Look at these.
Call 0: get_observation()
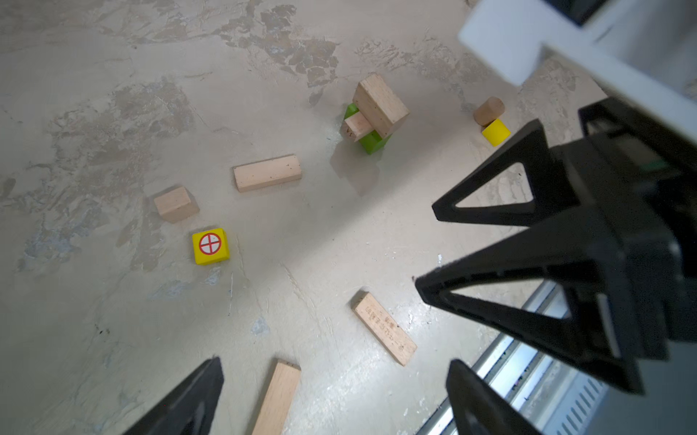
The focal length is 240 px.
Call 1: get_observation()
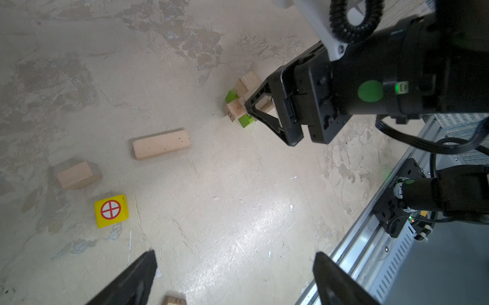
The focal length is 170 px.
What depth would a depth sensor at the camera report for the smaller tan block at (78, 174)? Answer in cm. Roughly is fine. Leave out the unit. 20
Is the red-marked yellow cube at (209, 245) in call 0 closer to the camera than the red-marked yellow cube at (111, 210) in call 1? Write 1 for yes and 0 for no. 0
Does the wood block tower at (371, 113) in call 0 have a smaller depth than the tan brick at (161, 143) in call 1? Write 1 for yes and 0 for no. 0
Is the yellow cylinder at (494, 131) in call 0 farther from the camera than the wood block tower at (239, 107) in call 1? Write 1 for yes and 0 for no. 1
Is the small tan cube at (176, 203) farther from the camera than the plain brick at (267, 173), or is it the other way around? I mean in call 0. plain brick
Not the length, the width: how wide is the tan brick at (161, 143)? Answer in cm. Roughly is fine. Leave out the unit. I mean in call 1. 3
